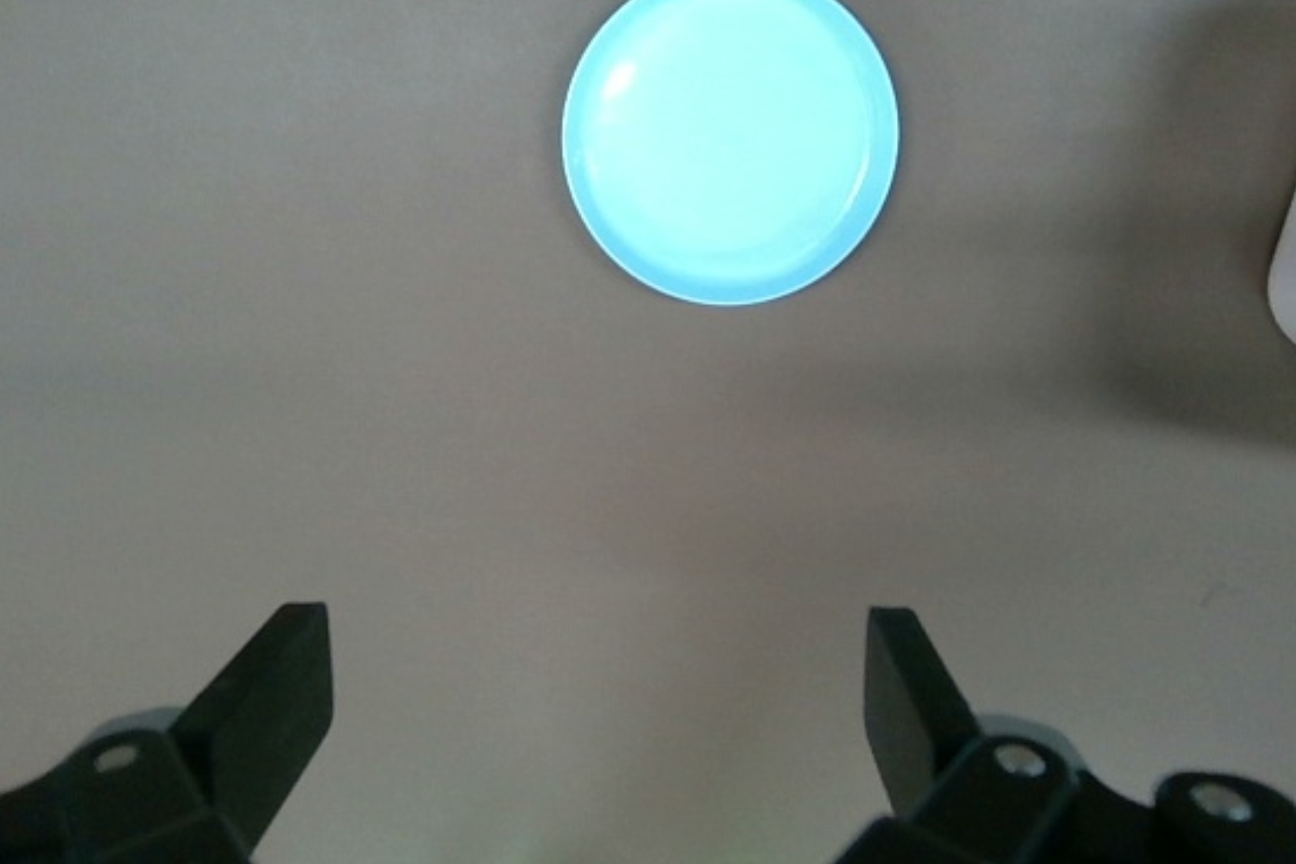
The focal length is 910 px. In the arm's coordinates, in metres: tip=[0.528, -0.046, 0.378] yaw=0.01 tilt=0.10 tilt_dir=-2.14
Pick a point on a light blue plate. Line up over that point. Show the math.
Light blue plate: at (727, 134)
Where the gripper would land: (672, 308)
Offset right in the image ≈ 0.034 m
Offset up in the image ≈ 0.101 m
Image right, in the arm's axes = (cos(yaw), sin(yaw)) = (cos(0.01), sin(0.01)) = (1.000, 0.010)
Image up, in the arm's axes = (-sin(yaw), cos(yaw)) = (-0.010, 1.000)
Move = offset right × image right + offset up × image up = 0.034 × (1.000, 0.010) + 0.101 × (-0.010, 1.000) = (0.033, 0.101) m
New position = tip + move = (0.528, -0.046) + (0.033, 0.101) = (0.561, 0.055) m
Distance to move = √(0.033² + 0.101²) = 0.106 m
Lined up before the move (within 0.02 m)? 0.106 ≥ 0.02, so no
